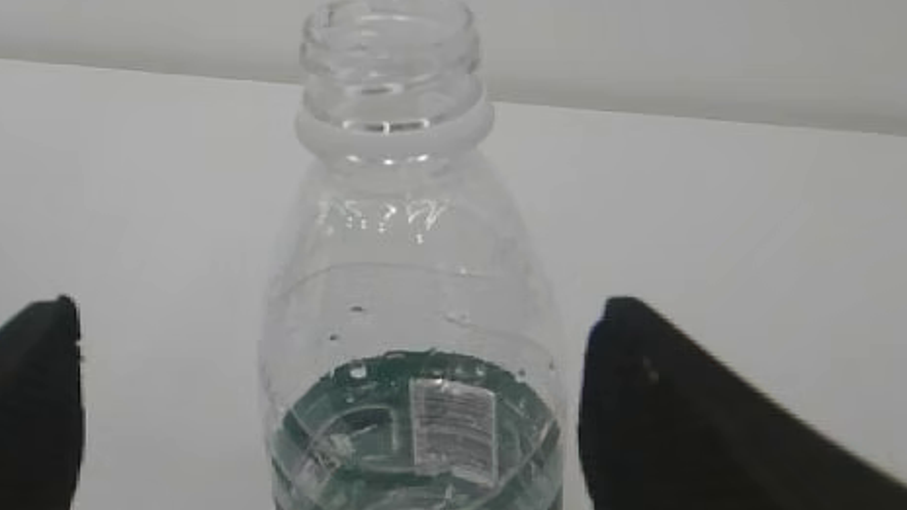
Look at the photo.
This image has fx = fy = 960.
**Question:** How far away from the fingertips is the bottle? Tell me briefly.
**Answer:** Distance from the fingertips to the bottle: 2.9 in.

